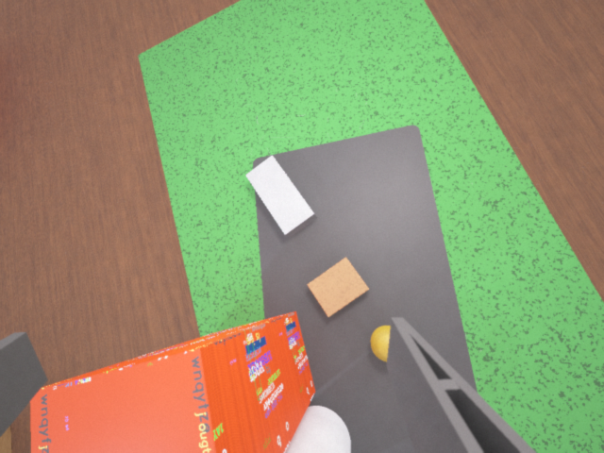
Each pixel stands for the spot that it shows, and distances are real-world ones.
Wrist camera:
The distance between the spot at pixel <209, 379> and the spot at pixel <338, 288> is 23 cm.
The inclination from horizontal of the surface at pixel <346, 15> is 0°.
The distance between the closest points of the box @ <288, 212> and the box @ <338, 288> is 8 cm.
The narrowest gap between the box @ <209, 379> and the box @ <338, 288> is 4 cm.
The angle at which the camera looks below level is 73°.
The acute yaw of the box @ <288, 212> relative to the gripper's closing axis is 58°.
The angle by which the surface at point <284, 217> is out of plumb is 90°.
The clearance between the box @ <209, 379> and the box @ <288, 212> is 11 cm.
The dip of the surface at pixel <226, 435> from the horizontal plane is 90°.
